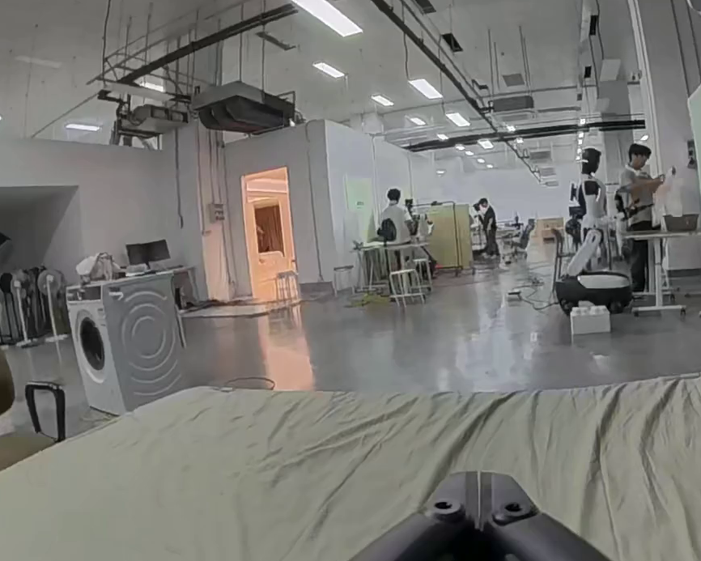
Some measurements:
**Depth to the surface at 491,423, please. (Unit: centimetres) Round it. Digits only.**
94

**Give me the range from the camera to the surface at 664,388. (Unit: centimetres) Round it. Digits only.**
88

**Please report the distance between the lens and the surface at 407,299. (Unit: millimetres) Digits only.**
6022

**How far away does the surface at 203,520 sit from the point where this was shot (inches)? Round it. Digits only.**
28

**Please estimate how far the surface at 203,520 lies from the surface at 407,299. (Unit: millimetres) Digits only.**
5400

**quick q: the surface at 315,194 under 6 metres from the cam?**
Nope

